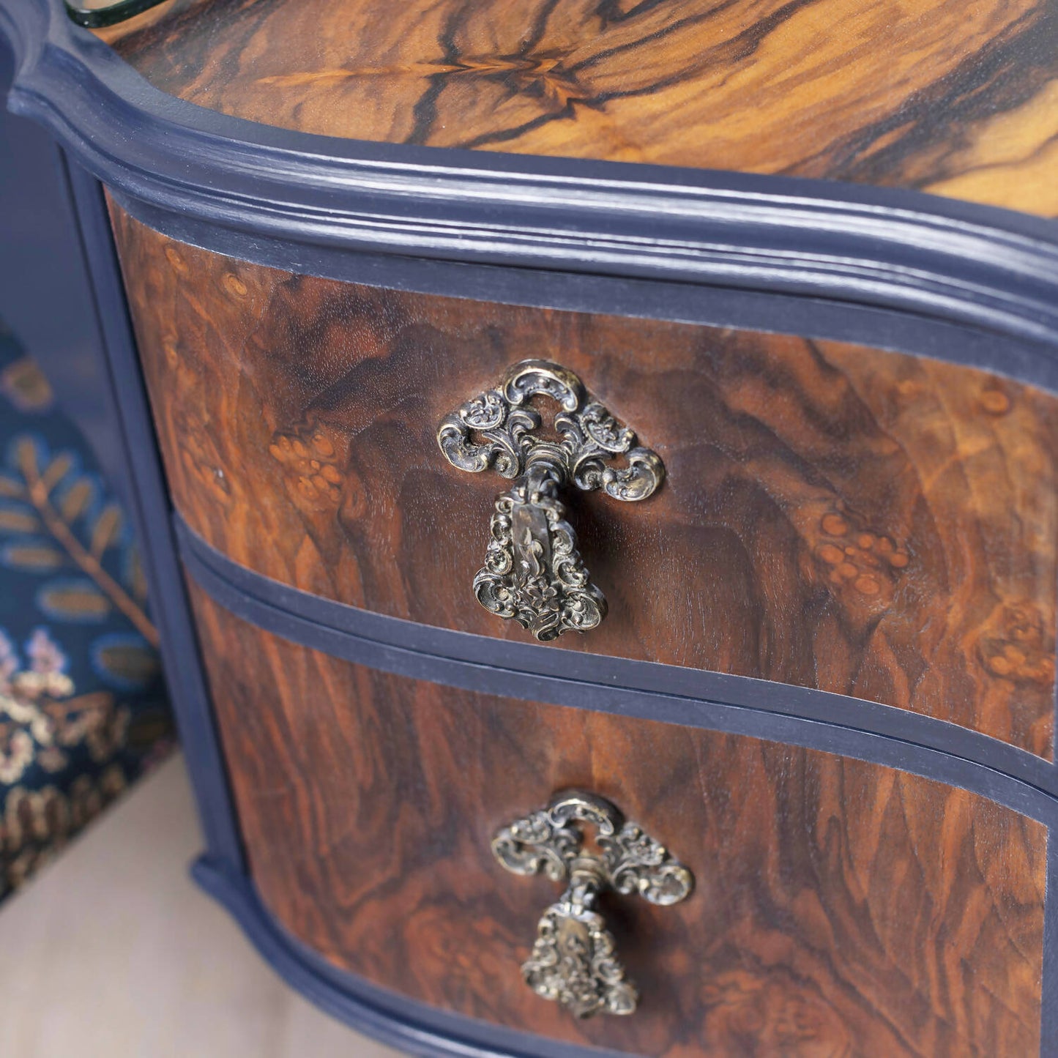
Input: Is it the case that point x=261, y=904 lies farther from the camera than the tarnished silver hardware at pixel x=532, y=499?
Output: yes
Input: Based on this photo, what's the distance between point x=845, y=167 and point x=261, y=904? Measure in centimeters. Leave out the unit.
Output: 41.9
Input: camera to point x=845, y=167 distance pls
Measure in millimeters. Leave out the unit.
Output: 573
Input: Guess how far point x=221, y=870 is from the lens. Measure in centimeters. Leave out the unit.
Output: 87.3
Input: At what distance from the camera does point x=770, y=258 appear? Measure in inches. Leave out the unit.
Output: 22.2
